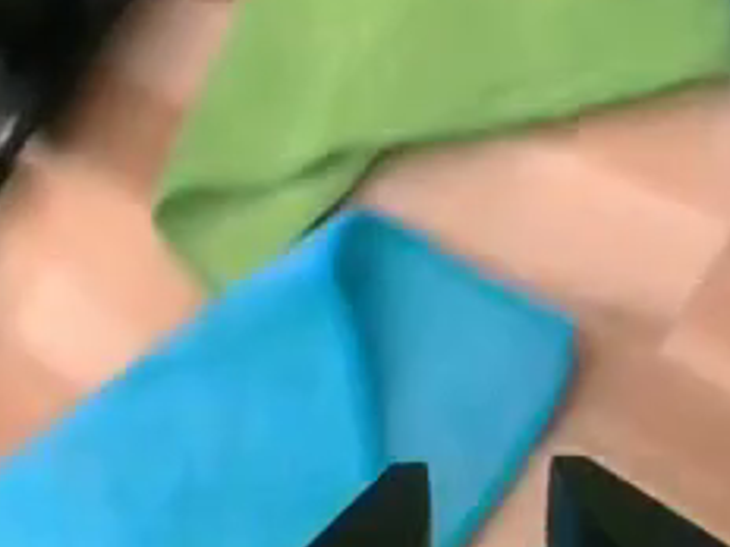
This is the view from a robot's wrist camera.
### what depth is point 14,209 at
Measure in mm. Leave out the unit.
448

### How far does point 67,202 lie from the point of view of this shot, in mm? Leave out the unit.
433

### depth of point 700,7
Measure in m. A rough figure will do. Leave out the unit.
0.32

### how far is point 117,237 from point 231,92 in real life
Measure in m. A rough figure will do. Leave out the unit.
0.07

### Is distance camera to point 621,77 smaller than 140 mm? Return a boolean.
False

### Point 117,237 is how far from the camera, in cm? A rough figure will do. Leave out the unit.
41

